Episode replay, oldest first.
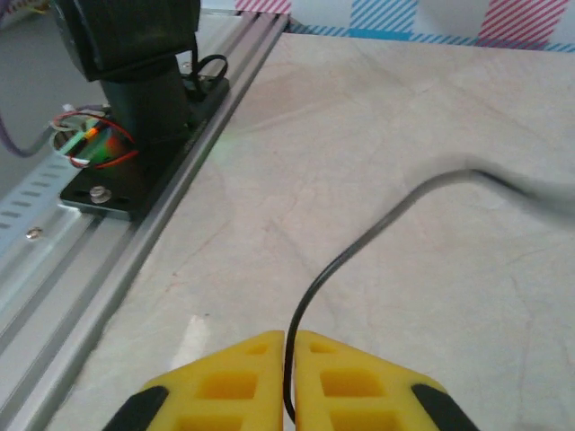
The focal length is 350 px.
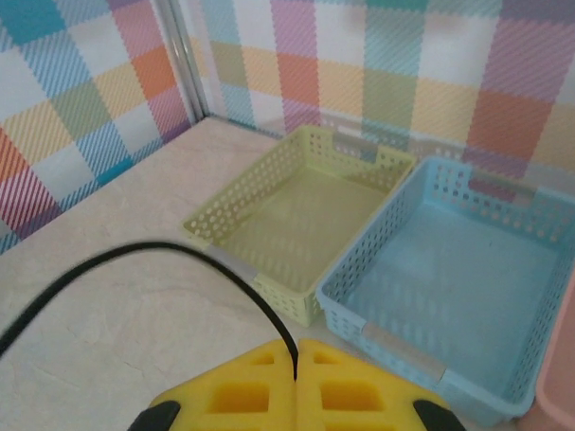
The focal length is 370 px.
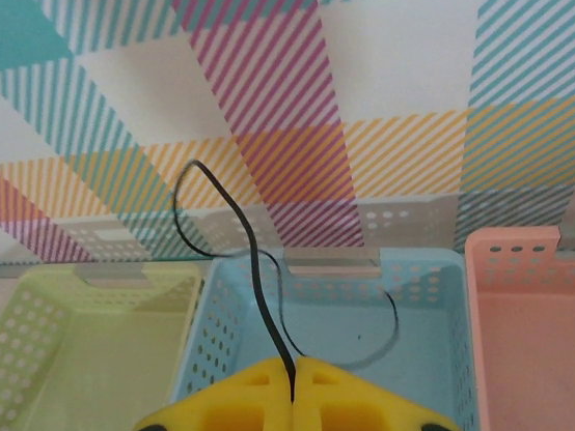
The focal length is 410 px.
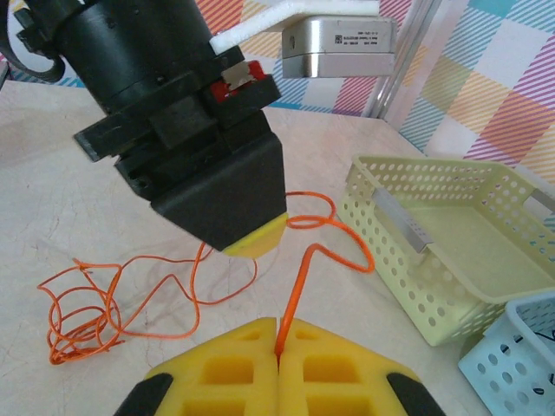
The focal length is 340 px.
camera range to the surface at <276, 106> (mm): 738
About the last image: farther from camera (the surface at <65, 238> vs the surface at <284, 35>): surface at <65, 238>
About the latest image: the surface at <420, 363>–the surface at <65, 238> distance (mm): 330
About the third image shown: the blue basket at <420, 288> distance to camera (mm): 340
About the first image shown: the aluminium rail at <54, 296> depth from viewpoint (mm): 214
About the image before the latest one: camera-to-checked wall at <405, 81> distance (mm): 272
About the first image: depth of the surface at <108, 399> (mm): 175
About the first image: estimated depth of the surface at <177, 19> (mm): 228
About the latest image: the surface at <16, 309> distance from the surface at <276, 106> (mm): 608
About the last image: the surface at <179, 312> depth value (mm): 273
